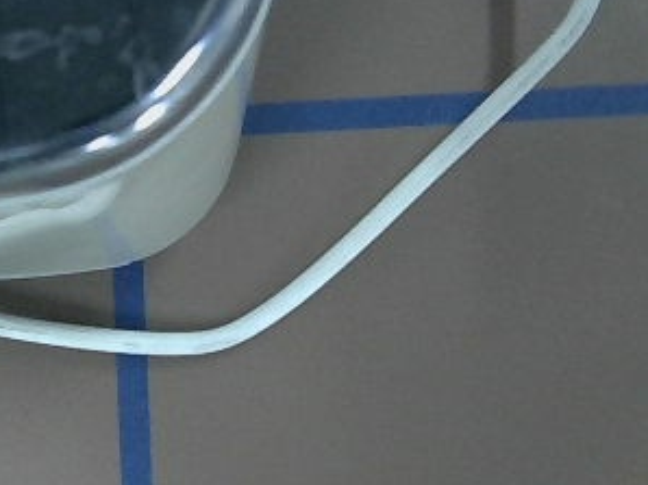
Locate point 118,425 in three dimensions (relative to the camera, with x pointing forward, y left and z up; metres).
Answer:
(0.315, 0.065, -0.058)

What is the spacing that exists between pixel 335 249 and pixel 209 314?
0.046 metres

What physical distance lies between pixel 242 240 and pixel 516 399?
0.102m

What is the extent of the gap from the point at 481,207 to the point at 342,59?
0.066 metres

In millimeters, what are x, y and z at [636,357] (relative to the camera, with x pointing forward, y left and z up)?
(338, -100, -38)

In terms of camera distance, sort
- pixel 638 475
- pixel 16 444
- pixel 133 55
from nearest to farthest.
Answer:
pixel 133 55 → pixel 16 444 → pixel 638 475

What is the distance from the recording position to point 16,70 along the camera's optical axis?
13.9 centimetres

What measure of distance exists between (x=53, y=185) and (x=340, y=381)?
0.632 ft

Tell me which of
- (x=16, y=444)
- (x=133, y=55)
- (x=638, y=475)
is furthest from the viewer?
(x=638, y=475)

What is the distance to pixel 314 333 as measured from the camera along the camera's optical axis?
0.325m

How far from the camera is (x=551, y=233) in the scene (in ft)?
1.107

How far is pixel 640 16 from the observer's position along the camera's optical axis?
1.138ft

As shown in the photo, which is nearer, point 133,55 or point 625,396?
point 133,55

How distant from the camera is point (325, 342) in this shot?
0.325 m

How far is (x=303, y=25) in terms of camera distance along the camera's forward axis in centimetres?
33.3

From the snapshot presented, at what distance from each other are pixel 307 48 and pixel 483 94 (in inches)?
2.32

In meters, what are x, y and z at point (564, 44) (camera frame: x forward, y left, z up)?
(0.336, -0.076, 0.063)

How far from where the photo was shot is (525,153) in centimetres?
33.8

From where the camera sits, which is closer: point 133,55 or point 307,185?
point 133,55

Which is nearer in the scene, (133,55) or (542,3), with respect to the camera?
(133,55)

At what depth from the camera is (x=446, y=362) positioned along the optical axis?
33.0 centimetres

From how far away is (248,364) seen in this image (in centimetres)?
32.2

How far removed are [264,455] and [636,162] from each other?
0.505ft
